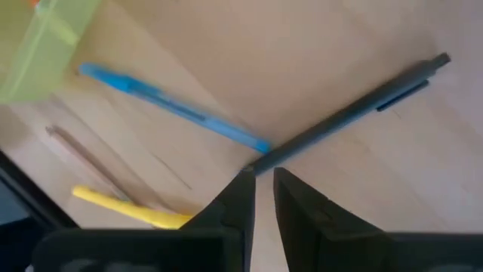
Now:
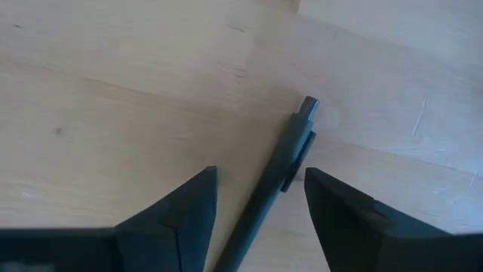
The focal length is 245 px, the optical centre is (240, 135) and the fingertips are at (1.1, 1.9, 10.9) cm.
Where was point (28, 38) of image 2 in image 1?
out of view
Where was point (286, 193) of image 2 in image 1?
[381, 113]
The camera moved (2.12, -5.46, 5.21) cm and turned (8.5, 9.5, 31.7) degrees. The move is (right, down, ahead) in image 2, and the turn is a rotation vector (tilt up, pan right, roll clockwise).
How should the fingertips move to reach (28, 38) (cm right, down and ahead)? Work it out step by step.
Same point in image 1: out of view, so can't triangulate
Depth by eye ≈ 9.6 cm
Right of the camera = (x - centre x) * depth / focal length = (28 - 240) * 9.6 / 245 = -8.3 cm
Down from the camera = (y - centre y) * depth / focal length = (38 - 135) * 9.6 / 245 = -3.8 cm
From the fingertips = (right, down, depth) - fingertips = (-8.3, -3.8, 9.6) - (1.1, 1.9, 10.9) = (-9.4, -5.7, -1.3) cm
Between the fingers? no
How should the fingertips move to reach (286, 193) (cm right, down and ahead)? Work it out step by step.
Same point in image 1: (381, 113)
Lens distortion: small
Corrected for the turn = (381, 113) rotated by (-8.5, -9.5, -31.7) degrees = (311, 94)
Shift in y = 94 - 193 = -99 px
Pixels from centre = 94 - 135 = -41 px
Depth = (focal length * move down - pixels from centre * move ahead) / shift = (245 * (-5.46) - (-41) * 5.21) / (-99) = (-1337.7 - (-213.61)) / (-99) = -1124.09 / (-99) = 11.4 cm
Right of the camera = (x - centre x) * depth / focal length = (286 - 240) * 11.4 / 245 = 2.1 cm
Down from the camera = (y - centre y) * depth / focal length = (193 - 135) * 11.4 / 245 = 2.7 cm
From the fingertips = (right, down, depth) - fingertips = (2.1, 2.7, 11.4) - (1.1, 1.9, 10.9) = (1.0, 0.8, 0.5) cm
Between the fingers? yes
